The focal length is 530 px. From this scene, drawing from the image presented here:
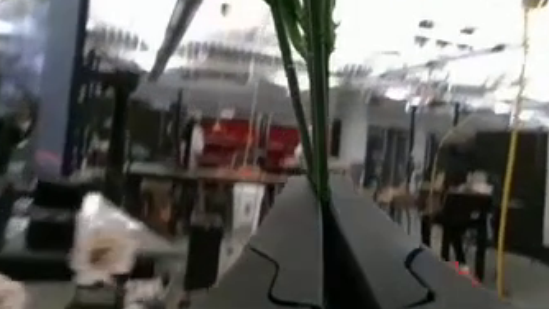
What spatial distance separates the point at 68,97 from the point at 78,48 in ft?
0.28

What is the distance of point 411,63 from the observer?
4.91 meters

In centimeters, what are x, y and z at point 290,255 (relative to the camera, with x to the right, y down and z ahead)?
(0.2, 1.3, 7.2)

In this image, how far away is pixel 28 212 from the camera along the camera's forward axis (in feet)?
1.41

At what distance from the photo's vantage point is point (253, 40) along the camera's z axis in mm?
4485

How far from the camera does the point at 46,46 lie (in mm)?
984

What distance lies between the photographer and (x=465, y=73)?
16.005 ft

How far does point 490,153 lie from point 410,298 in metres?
5.09

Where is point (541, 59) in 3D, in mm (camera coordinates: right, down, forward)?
(2273, -807, 4463)

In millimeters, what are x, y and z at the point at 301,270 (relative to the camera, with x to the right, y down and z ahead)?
(3, 14, 68)

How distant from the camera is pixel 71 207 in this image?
18.00 inches

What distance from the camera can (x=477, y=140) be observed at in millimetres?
4813

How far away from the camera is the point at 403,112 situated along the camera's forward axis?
4924 mm

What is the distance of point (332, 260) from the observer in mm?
89
